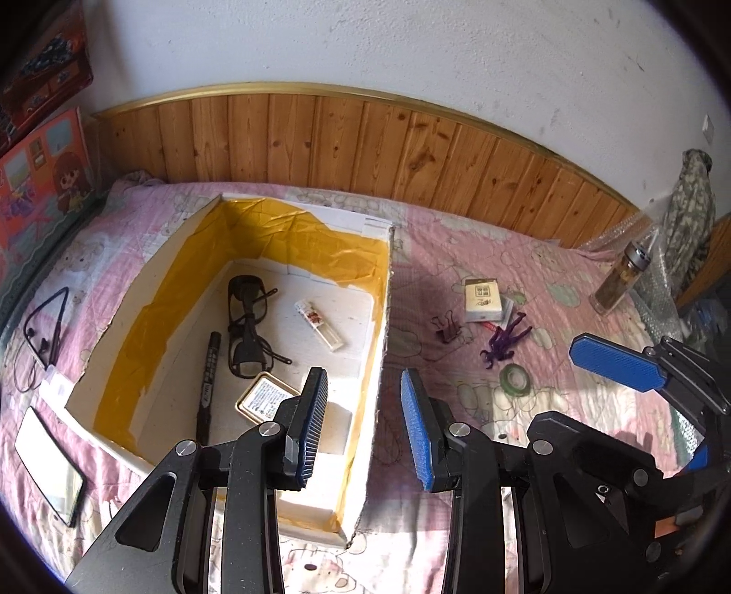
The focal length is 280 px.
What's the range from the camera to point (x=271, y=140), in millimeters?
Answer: It's about 476 millimeters away.
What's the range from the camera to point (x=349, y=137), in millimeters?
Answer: It's about 477 millimeters away.
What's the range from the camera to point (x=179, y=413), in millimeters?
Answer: It's about 234 millimeters away.
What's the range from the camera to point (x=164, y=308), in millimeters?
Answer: It's about 244 millimeters away.
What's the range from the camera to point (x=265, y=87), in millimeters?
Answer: It's about 390 millimeters away.
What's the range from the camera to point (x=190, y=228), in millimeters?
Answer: It's about 267 millimeters away.
